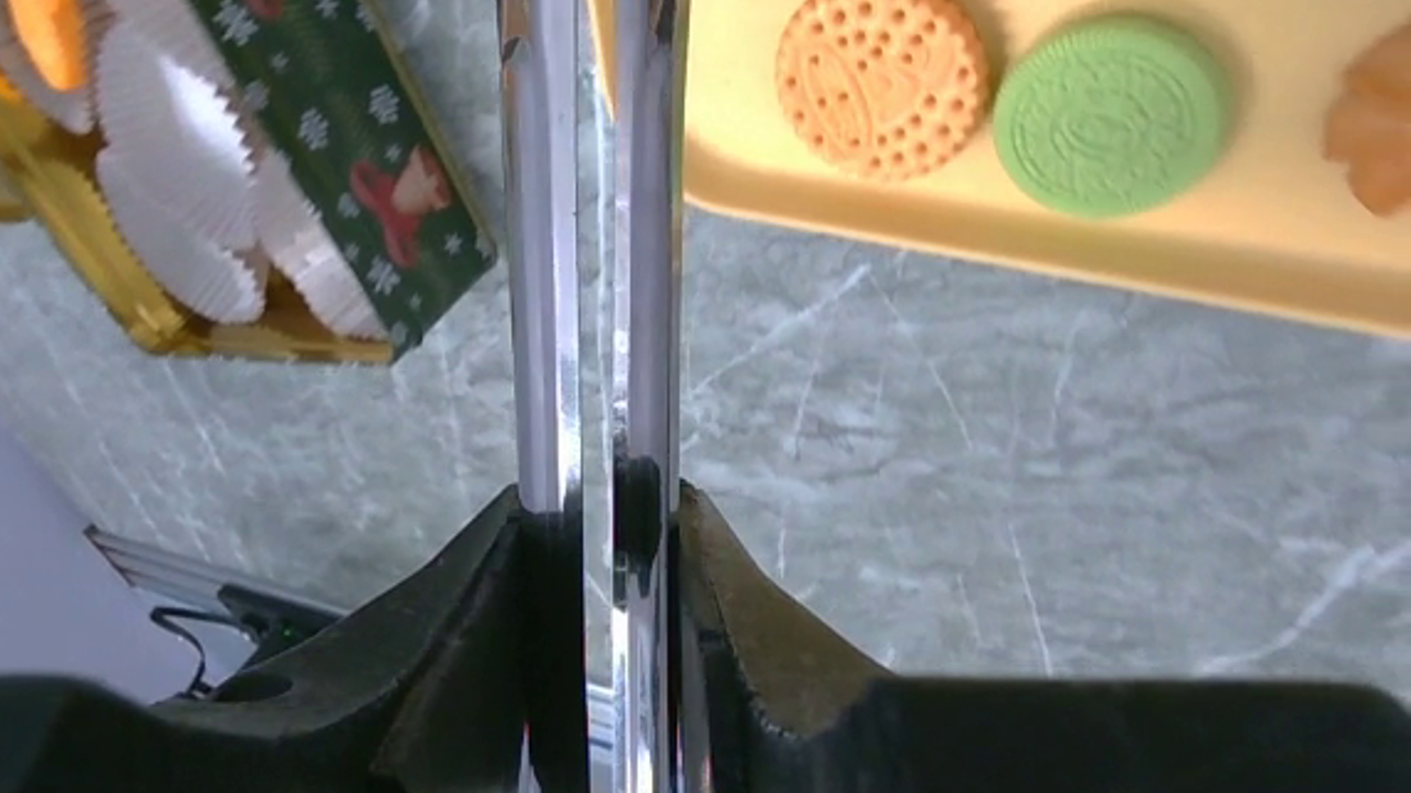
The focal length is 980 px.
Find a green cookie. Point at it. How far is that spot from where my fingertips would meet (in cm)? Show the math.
Where the fingertips would meet: pixel (603, 507), depth: about 14.9 cm
Green cookie: pixel (1110, 117), depth: about 19.9 cm
Forward = object depth - fingertip depth = 19.9 - 14.9 = 5.0 cm
Right of the fingertips: about 10.3 cm
Down from the fingertips: about -7.4 cm
Total distance = sqrt(forward^2 + right^2 + down^2) = sqrt(5.0^2 + 10.3^2 + (-7.4)^2) = 13.6 cm
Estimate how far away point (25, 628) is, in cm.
82.6
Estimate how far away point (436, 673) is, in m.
0.078
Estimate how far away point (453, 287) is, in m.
0.324
